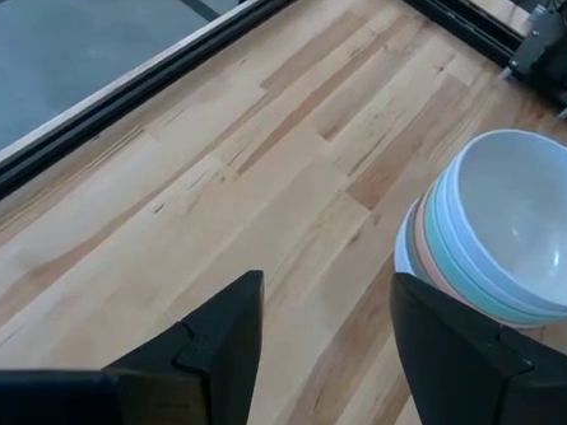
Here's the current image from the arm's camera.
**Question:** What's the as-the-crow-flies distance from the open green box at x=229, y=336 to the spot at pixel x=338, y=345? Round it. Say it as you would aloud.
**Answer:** Can't see any open green box

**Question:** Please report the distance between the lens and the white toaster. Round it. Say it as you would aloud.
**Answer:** Not in the image

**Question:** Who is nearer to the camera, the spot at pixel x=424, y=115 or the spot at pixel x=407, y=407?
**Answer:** The spot at pixel x=407, y=407

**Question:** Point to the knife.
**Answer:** Knife not found

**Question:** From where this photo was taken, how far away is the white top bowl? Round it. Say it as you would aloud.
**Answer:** Thirty-four centimetres

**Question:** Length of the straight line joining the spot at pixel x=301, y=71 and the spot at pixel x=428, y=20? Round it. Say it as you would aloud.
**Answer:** Twenty-seven centimetres

